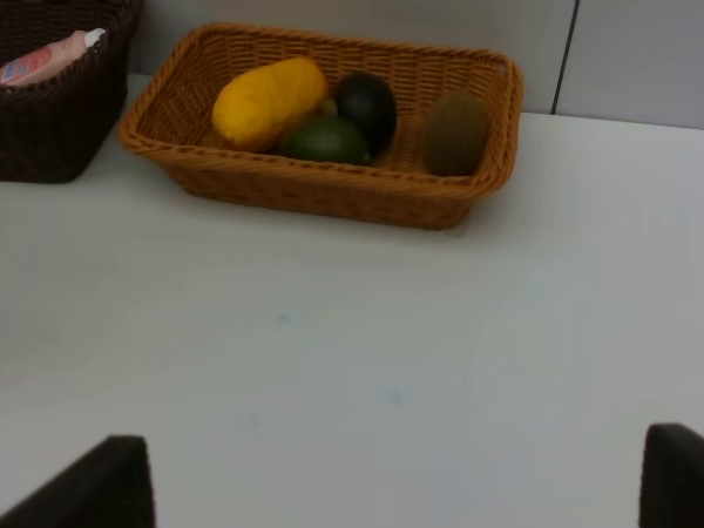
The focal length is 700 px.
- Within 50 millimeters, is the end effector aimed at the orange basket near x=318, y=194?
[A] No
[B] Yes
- [A] No
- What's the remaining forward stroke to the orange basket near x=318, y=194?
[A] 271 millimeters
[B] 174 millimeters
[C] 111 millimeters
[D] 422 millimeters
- [D] 422 millimeters
